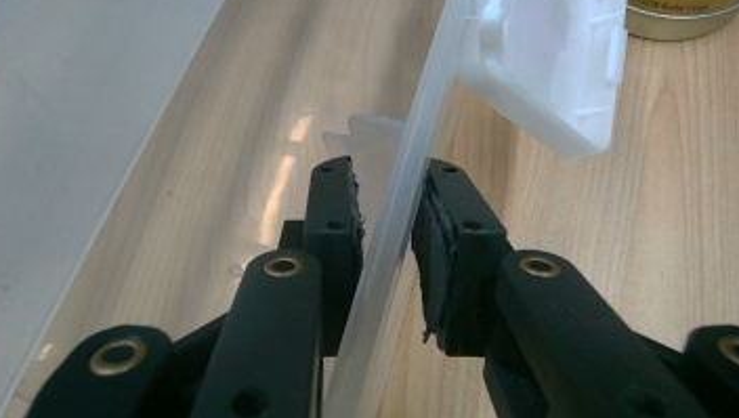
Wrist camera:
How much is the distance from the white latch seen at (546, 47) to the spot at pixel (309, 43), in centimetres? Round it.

approximately 13 cm

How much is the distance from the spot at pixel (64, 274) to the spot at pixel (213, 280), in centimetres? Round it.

approximately 7 cm

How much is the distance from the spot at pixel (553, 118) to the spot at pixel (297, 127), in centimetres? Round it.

approximately 12 cm

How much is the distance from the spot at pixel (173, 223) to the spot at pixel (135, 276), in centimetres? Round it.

approximately 3 cm

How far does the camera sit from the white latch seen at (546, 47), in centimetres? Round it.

approximately 14 cm

